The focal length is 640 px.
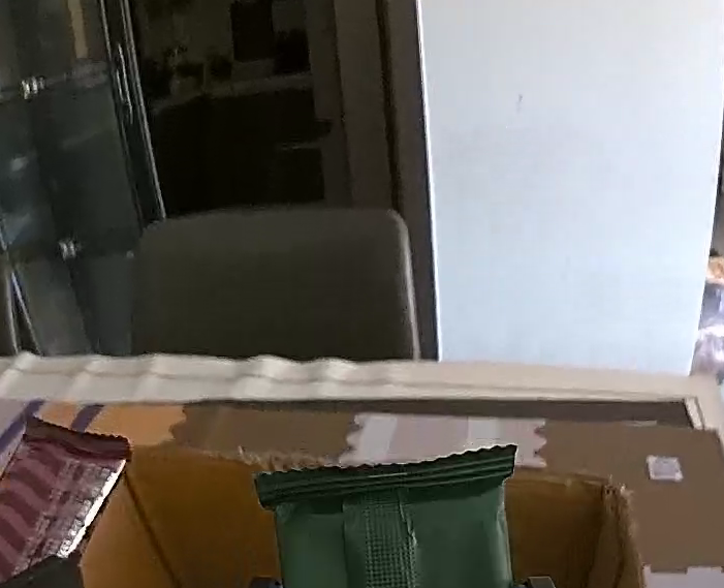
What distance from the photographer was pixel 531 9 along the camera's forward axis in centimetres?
111.6

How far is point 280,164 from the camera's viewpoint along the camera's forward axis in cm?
285.9

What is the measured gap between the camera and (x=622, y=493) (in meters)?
0.221

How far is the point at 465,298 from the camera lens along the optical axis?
4.609 ft

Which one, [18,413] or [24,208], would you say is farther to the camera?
[24,208]

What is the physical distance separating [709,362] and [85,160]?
190.0 cm

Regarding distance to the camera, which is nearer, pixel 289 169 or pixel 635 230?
pixel 635 230

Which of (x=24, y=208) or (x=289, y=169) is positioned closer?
(x=24, y=208)

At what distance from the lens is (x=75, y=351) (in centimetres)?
196.9

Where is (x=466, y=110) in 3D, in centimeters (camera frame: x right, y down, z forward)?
(20.1, -37.4, 123.3)

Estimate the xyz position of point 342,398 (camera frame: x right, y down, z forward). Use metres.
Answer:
(-0.018, 0.095, 0.579)

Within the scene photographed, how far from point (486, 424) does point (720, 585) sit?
23.9 centimetres

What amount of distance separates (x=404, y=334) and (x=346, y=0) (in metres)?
0.992

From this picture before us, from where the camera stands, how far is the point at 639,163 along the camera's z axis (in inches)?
46.86

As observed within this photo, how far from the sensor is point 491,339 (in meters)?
1.434

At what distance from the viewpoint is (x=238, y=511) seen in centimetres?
28.1

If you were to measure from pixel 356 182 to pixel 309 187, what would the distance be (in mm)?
1255

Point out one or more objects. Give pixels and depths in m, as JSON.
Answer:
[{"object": "maroon packet", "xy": [45, 518], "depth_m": 0.151}]
